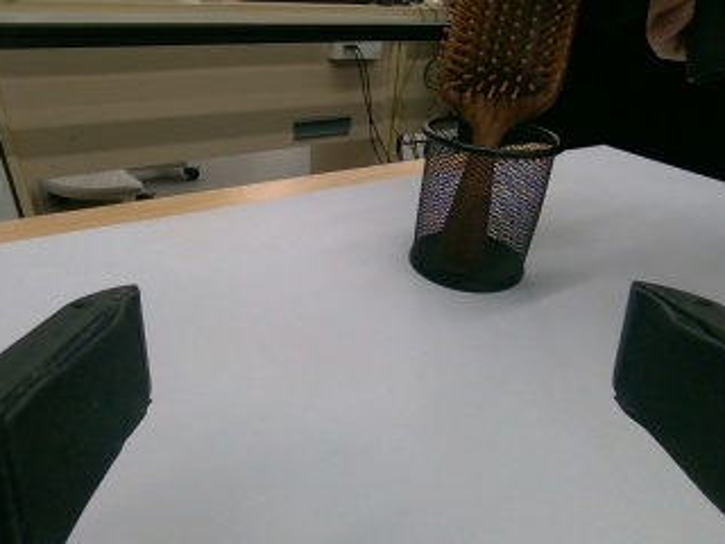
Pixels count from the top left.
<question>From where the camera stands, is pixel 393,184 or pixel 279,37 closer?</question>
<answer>pixel 393,184</answer>
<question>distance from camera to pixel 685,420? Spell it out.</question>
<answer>eight centimetres</answer>
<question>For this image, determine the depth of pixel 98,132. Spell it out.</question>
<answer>one hundred twenty-seven centimetres</answer>
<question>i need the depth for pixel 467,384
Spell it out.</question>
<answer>twenty-six centimetres</answer>
